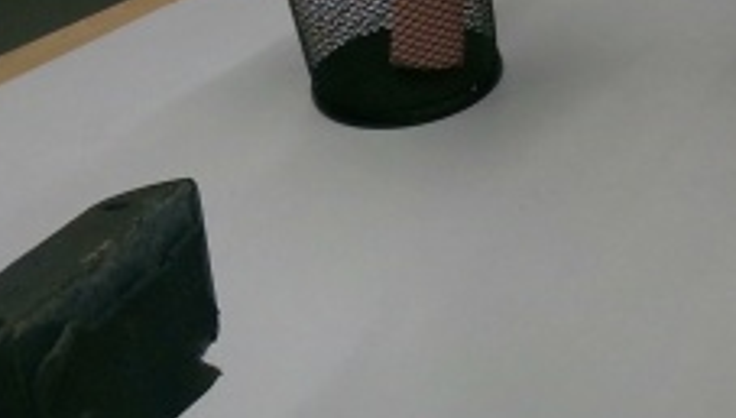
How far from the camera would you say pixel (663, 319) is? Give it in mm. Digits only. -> 176
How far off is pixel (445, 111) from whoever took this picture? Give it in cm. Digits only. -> 28.0
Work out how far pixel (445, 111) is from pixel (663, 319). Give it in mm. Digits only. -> 132
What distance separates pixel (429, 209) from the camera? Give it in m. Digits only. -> 0.237
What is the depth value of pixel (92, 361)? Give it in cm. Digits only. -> 7.5
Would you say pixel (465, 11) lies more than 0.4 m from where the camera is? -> no
